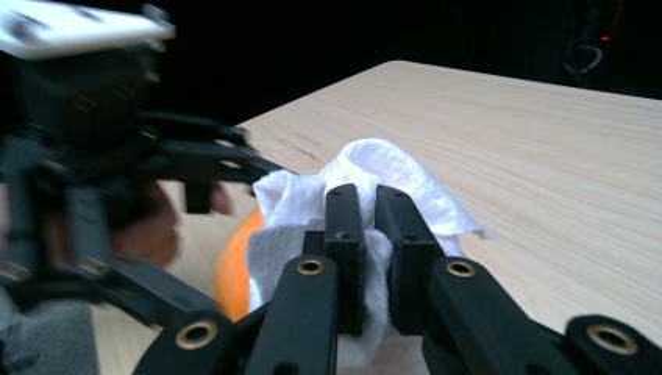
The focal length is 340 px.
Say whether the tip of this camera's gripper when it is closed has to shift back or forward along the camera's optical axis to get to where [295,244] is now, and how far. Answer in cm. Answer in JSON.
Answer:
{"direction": "back", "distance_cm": 2.0}

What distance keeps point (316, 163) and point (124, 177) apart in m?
0.259

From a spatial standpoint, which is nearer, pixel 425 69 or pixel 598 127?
pixel 598 127

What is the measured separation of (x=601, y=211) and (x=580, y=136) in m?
0.126

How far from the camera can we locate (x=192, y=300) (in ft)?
0.363

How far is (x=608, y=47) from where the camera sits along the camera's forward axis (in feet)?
5.034

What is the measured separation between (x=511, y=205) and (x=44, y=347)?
1.418 meters

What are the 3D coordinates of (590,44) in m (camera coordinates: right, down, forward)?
(1.200, -0.658, 1.552)

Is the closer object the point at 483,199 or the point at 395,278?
the point at 395,278

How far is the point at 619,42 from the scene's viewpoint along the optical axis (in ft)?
4.985

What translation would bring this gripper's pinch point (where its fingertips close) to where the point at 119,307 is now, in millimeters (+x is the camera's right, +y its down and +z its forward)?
(-88, 38, 14)

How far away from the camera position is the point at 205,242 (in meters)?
0.326

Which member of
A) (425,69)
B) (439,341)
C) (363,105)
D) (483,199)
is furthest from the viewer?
(425,69)

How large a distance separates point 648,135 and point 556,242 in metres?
0.203

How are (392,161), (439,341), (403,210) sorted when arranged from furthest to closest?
1. (392,161)
2. (403,210)
3. (439,341)

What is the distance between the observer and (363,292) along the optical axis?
80 millimetres

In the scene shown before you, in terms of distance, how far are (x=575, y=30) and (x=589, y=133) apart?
145.4 cm

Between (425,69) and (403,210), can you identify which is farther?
(425,69)

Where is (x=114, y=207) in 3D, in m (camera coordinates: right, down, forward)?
(-0.102, 0.009, 0.159)

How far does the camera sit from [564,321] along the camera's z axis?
0.206 m

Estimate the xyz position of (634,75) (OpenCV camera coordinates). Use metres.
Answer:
(1.346, -0.494, 1.493)

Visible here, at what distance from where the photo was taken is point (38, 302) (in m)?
0.120

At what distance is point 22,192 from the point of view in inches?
5.47

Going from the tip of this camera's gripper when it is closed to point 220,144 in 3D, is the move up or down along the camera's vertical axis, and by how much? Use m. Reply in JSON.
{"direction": "up", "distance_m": 0.032}

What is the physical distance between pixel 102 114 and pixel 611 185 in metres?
0.380

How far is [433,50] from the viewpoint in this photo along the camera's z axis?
134.0cm

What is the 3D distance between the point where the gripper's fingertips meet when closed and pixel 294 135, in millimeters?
385
